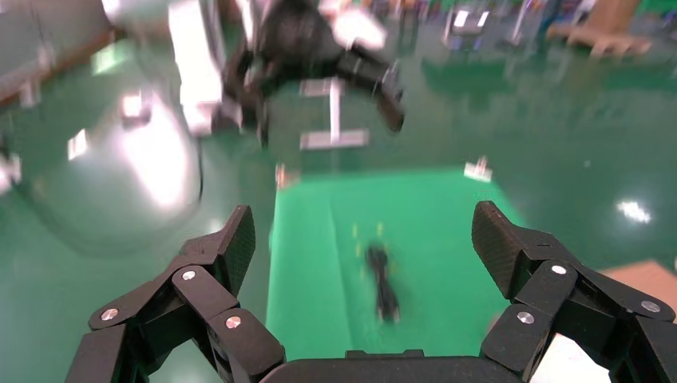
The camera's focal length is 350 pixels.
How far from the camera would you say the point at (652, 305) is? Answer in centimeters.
approx. 8.7 centimeters
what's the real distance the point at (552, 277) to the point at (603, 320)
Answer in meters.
approx. 0.016 meters
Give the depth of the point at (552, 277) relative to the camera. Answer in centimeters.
approx. 9.5 centimeters
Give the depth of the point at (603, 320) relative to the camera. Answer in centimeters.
approx. 9.1 centimeters
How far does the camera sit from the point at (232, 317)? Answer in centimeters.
approx. 8.3 centimeters
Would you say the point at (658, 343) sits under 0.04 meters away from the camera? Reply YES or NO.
NO
